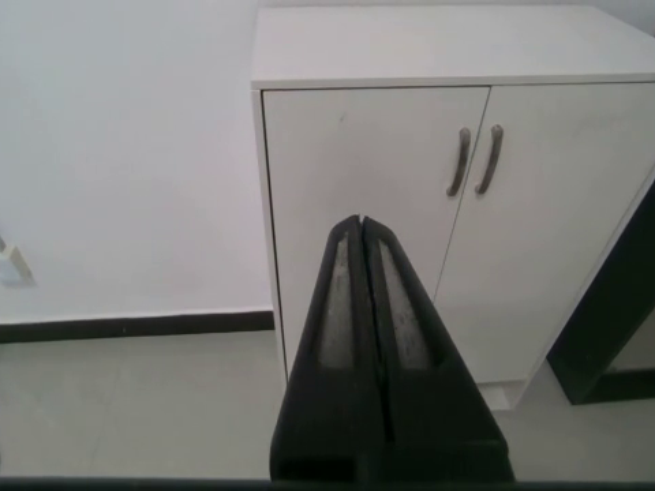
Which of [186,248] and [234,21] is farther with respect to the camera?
[186,248]

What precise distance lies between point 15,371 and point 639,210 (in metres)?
1.314

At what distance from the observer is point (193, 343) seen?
41.75 inches

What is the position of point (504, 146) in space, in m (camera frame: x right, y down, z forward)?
(0.198, -0.111, 0.499)

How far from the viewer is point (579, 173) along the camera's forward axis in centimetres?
53.5

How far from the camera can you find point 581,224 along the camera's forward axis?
0.592m

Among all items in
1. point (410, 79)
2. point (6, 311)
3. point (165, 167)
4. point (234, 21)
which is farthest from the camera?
point (6, 311)

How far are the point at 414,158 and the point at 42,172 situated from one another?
2.121 feet

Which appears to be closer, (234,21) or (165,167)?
(234,21)

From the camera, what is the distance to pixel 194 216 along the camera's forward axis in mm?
848

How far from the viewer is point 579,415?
0.959 m

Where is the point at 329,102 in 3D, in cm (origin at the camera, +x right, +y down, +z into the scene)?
(0.2, -14.0, 43.5)

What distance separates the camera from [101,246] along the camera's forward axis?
878 mm

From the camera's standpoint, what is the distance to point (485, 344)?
768mm

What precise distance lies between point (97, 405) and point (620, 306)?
1.069 metres

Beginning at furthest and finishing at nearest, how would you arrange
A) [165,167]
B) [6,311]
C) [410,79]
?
[6,311]
[165,167]
[410,79]

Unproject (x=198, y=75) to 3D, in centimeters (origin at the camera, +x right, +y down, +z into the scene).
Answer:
(-19.7, -25.9, 67.4)

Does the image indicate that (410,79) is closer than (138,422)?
Yes

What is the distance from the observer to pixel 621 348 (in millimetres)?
813

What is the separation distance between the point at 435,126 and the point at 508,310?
0.373 metres

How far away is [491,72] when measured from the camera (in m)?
0.445

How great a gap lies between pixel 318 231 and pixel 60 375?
81.0cm

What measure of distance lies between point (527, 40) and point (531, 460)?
0.797 metres
